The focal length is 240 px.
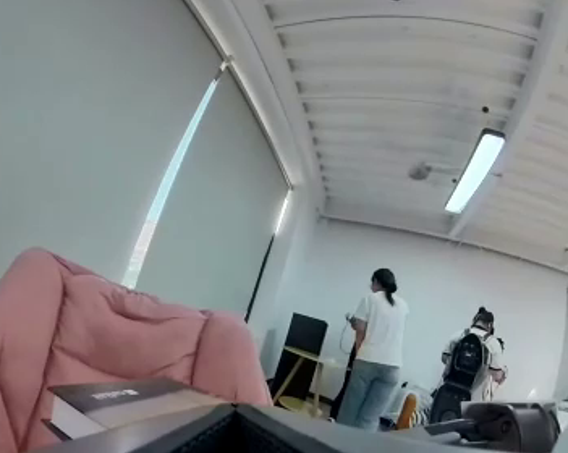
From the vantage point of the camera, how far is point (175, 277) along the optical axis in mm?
1405

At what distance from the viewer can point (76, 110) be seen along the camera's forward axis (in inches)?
30.57

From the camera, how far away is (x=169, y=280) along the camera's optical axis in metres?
1.35

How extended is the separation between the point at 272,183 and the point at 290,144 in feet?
1.44

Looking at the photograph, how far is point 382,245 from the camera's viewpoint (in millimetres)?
3571

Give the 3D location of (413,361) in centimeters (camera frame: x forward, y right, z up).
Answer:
(275.5, 175.1, -162.5)

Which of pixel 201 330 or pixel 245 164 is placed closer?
pixel 201 330

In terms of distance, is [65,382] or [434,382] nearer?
[65,382]

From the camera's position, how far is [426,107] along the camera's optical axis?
202.9 centimetres

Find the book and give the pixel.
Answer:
(114, 402)

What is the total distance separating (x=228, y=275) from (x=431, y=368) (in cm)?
284.1

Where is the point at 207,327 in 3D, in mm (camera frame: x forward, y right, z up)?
(582, -197, -264)

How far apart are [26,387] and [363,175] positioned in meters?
3.40

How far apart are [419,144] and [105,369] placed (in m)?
2.91

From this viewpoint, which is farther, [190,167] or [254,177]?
[254,177]

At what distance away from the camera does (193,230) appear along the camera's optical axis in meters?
1.55

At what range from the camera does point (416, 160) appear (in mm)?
2638

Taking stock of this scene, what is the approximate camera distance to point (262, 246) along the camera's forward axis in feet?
8.72
